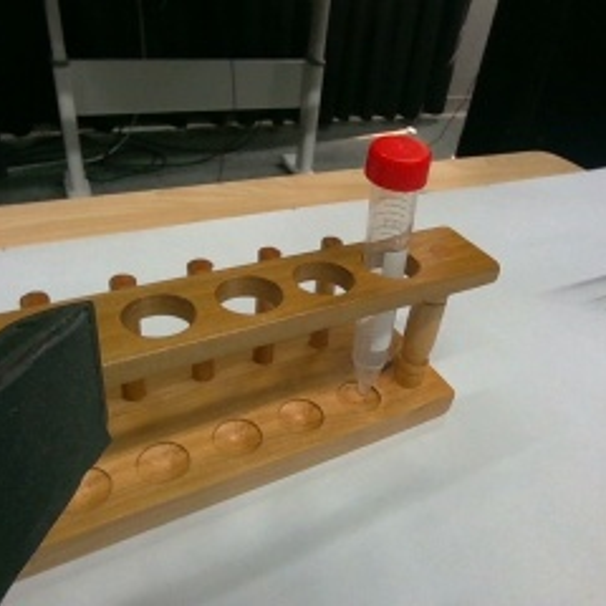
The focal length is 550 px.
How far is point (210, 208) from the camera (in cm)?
45.0
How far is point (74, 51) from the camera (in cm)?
173.6
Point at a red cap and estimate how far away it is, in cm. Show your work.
Position in the image: (397, 157)
Edge pixels: (367, 164), (430, 164)
Span in the image = 430 - 367 = 63 px
Physical span ≈ 2.0 cm
Distance = focal length · physical span / span in the image = 550 · 2.0 / 63 = 17.5 cm
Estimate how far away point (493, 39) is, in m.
1.385
